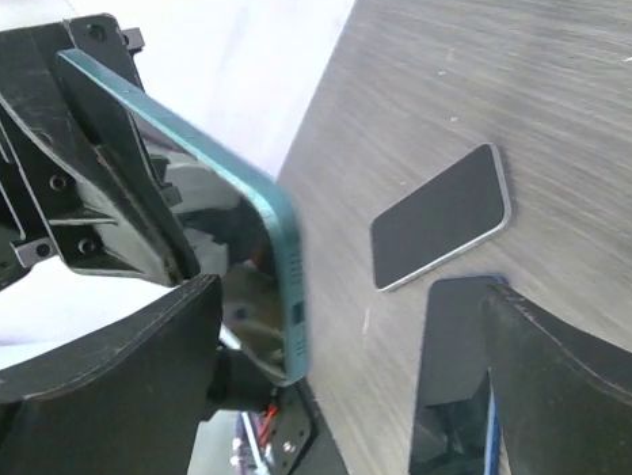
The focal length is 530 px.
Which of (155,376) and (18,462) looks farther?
(155,376)

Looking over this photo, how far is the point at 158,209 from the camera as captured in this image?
0.652ft

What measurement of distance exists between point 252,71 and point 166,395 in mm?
657

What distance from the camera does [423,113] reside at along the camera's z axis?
1.524 feet

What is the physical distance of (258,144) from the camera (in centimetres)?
77.0

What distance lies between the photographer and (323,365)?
0.510 meters

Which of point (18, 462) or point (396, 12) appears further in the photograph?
point (396, 12)

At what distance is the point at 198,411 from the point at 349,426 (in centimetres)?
34.6

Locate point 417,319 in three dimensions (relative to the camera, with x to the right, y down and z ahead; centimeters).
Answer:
(7.9, 6.3, 40.8)

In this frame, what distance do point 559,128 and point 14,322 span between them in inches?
28.54

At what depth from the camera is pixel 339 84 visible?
2.061 ft

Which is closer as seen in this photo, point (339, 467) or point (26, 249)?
point (26, 249)

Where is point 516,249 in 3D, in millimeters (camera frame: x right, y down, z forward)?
(131, 8, 339)

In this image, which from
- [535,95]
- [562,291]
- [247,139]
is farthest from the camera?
[247,139]

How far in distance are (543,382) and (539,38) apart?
13.24 inches

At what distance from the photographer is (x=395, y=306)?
17.14 inches

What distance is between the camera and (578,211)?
0.304m

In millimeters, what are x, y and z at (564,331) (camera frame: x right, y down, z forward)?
(48, 18, 100)

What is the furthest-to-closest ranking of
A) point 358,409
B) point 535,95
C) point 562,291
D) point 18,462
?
point 358,409, point 535,95, point 562,291, point 18,462

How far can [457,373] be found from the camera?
0.347m

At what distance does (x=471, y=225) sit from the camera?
0.370 meters

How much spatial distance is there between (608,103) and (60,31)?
290mm

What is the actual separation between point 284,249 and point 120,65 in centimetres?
14.5
